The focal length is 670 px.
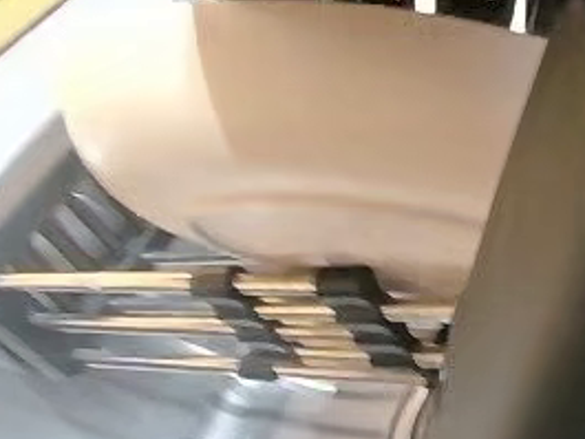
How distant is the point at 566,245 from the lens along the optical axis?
61 mm

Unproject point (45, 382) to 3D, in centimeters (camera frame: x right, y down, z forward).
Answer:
(-11.9, 8.1, 38.2)

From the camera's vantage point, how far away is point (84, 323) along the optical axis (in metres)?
0.337

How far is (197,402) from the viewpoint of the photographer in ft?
1.461

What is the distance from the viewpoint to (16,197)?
1.202ft

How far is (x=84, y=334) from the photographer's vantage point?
1.152ft

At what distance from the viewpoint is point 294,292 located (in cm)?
22.9

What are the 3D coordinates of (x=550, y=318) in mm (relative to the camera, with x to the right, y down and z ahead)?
(26, 10, 64)

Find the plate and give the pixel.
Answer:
[310,135]

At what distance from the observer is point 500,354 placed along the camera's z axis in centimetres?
7.5

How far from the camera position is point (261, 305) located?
25.0 centimetres
